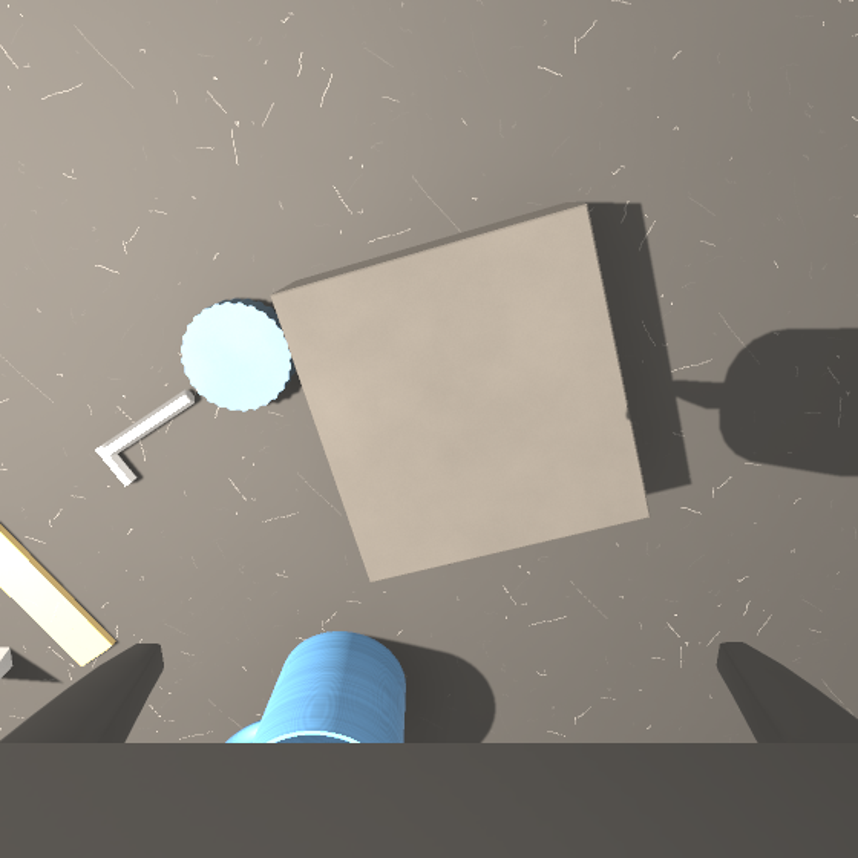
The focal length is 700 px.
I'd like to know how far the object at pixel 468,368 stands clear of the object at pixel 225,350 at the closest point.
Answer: 1.0 centimetres
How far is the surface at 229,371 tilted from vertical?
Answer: 90 deg
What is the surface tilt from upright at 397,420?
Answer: 90 deg
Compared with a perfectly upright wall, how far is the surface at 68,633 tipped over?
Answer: 90 deg
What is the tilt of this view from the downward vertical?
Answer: 19 deg
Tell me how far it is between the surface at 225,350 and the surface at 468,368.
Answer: 12.5 centimetres
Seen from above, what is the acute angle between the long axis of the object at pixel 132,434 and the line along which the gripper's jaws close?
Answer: 32 deg
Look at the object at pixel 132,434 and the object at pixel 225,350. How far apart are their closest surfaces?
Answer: 0.9 centimetres
